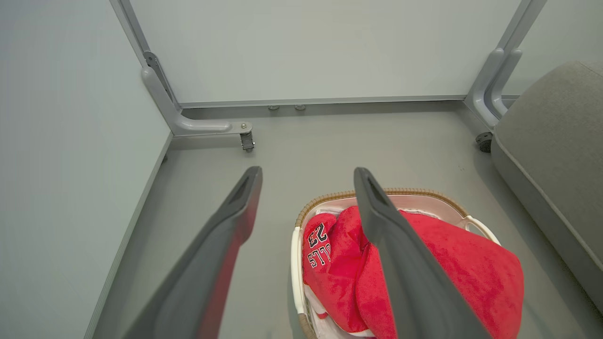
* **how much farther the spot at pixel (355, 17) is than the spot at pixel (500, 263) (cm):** 25.5
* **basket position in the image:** (424, 192)
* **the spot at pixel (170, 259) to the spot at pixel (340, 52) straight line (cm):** 64.3
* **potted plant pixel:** Not in this picture.
